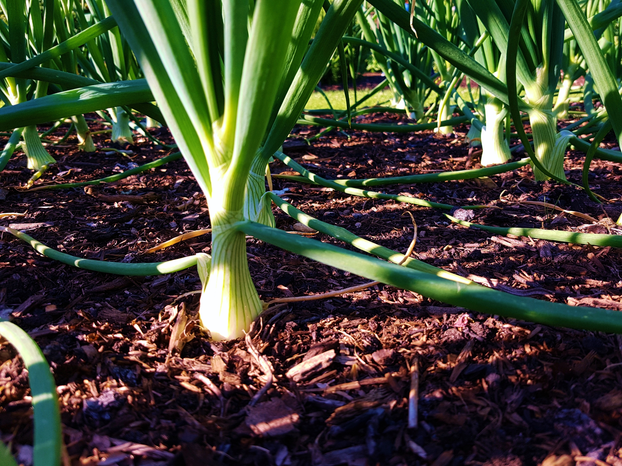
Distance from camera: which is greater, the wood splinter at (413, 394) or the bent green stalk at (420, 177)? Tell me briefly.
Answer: It would be the bent green stalk.
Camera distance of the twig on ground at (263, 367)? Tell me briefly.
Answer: Maybe 17 inches.
